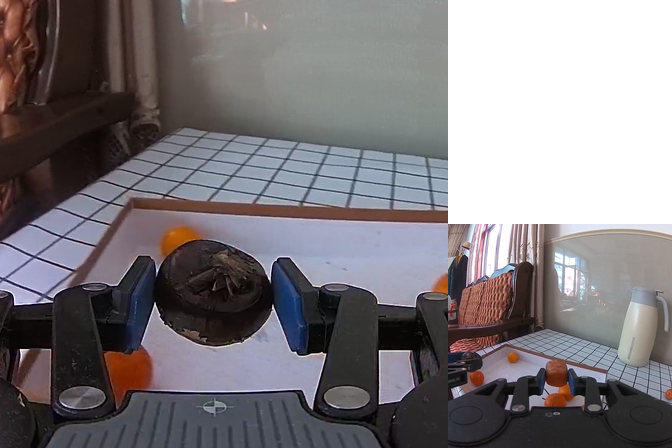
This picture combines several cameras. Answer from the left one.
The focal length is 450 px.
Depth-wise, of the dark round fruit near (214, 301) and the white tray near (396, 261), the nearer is the dark round fruit.
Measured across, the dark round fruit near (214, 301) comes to 3.7cm.
